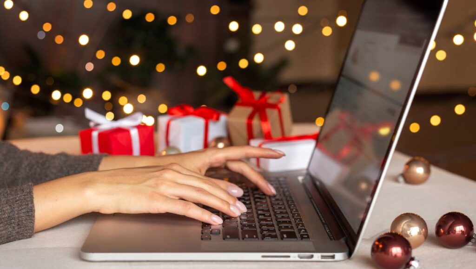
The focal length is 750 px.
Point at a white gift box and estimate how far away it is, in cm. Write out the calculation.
Position in the image: (189, 131)
Edges: (157, 134), (226, 128)
Size in the image = √((226 − 157)² + (134 − 128)²) = 69 px
Actual size ≈ 10.4 cm
Depth = focal length × actual size ÷ size in the image = 750 × 10.4 ÷ 69 = 113.0 cm
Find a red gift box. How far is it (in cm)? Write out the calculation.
Position in the image: (117, 136)
Edges: (80, 133), (153, 138)
Size in the image = √((153 − 80)² + (138 − 133)²) = 73 px
Actual size ≈ 10.4 cm
Depth = focal length × actual size ÷ size in the image = 750 × 10.4 ÷ 73 = 106.8 cm
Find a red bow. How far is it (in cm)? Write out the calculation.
Position in the image: (256, 107)
Edges: (228, 76), (281, 135)
Size in the image = √((281 − 228)² + (135 − 76)²) = 79 px
Actual size ≈ 12.1 cm
Depth = focal length × actual size ÷ size in the image = 750 × 12.1 ÷ 79 = 114.9 cm
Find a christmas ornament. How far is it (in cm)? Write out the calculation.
Position in the image: (411, 228)
Edges: (395, 217), (425, 239)
Size in the image = √((425 − 395)² + (239 − 217)²) = 37 px
Actual size ≈ 3.8 cm
Depth = focal length × actual size ÷ size in the image = 750 × 3.8 ÷ 37 = 77.0 cm
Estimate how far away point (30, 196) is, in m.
0.809
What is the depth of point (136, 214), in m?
0.835
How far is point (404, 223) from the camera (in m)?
0.778
